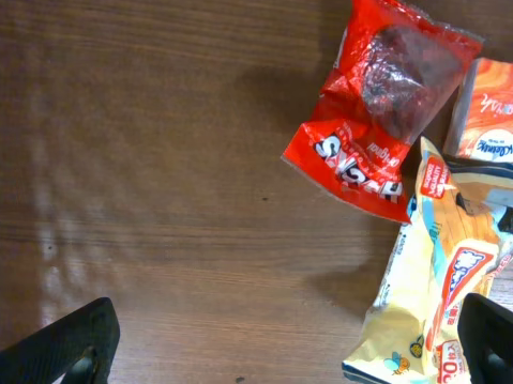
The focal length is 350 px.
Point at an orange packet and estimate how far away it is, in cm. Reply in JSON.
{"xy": [500, 83], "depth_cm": 25.0}
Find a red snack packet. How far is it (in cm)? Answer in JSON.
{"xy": [405, 58], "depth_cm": 24.0}
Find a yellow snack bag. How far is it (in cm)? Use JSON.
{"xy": [479, 205], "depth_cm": 24.1}
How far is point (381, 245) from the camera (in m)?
0.307
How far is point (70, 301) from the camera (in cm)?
30.9
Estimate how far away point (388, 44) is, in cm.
23.7
